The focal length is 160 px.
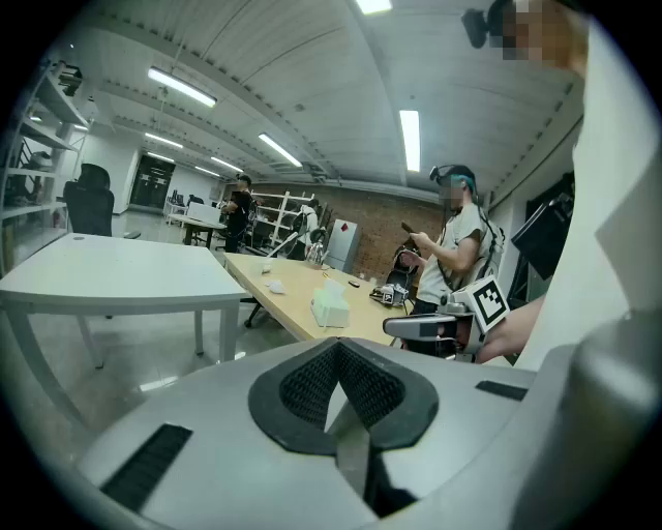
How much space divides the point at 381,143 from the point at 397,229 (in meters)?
1.788

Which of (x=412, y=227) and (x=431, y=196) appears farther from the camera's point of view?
(x=412, y=227)

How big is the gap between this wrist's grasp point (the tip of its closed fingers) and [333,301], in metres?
0.377

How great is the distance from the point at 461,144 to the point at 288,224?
165.30 inches

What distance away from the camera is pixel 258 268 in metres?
0.660

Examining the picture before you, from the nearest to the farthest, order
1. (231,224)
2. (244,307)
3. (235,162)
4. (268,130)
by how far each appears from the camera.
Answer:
1. (244,307)
2. (231,224)
3. (268,130)
4. (235,162)

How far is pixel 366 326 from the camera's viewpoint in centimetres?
53.6

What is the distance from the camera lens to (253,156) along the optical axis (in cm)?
360.9

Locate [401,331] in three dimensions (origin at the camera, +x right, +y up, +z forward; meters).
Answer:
(0.098, -0.102, 0.206)

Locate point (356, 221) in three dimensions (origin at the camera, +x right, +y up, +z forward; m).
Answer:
(0.545, 1.019, 3.782)

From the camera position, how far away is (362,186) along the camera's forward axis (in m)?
3.485

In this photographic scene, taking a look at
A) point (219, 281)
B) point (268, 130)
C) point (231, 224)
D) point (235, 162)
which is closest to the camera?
point (219, 281)

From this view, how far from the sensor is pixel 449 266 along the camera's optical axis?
2.097ft

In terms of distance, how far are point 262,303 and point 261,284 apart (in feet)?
0.321

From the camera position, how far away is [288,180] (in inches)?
189.98

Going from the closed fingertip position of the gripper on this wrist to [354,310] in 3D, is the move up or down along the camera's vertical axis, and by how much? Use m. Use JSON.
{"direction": "down", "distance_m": 0.155}

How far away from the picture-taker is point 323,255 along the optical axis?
49.33 inches

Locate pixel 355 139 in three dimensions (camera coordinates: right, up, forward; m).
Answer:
(0.373, 2.192, 2.357)

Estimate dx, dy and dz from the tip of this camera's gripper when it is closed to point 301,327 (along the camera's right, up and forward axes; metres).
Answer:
(-0.100, -0.131, 0.304)

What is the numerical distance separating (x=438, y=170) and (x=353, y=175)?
3490 millimetres

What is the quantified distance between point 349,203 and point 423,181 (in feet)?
6.092

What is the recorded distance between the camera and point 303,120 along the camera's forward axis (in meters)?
2.128

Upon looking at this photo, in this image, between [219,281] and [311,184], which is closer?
[219,281]

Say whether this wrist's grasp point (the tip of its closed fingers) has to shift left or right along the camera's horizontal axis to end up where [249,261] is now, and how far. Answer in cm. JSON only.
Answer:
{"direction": "left", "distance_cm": 51.4}

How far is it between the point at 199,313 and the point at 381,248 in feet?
10.951

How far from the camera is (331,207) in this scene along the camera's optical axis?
13.555ft

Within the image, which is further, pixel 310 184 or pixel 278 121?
pixel 310 184
